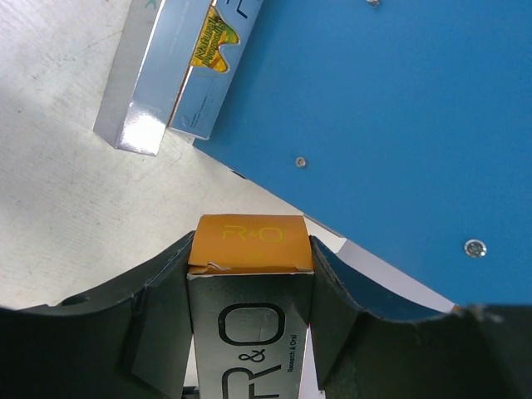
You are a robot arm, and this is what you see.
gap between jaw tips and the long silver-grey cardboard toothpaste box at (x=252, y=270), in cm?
About 3.8 centimetres.
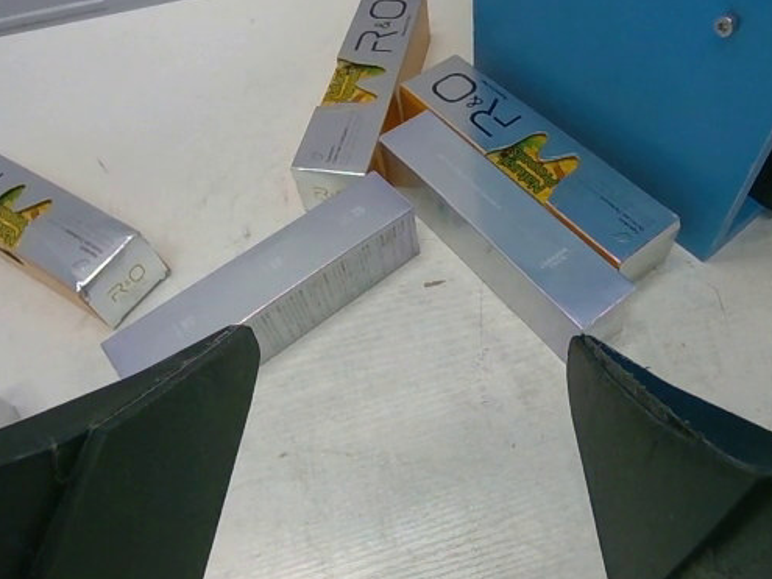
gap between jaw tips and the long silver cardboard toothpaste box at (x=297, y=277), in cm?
About 17.3 centimetres.
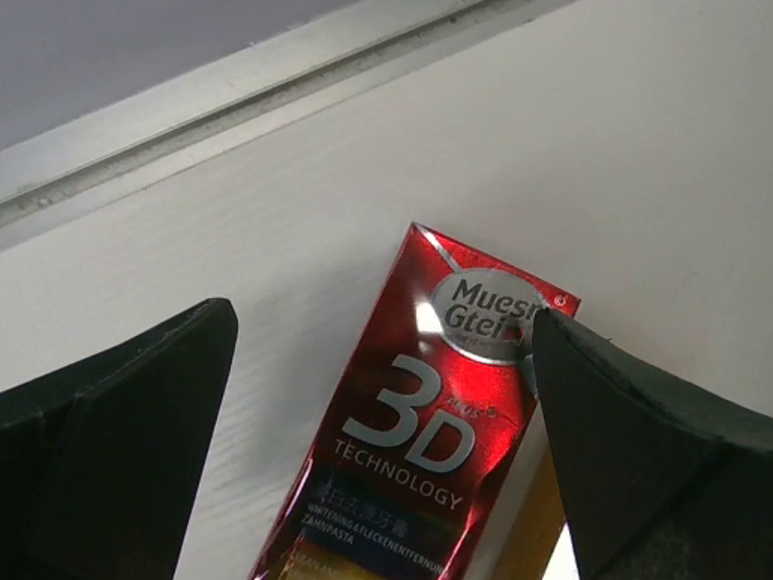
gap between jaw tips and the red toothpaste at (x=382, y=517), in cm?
About 5.9 centimetres.
